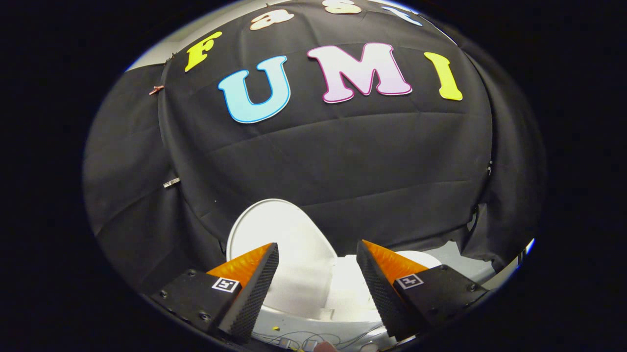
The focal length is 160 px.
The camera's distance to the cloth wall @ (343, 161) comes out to 624 mm.
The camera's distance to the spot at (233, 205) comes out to 798 mm.
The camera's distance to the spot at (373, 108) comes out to 506 mm.
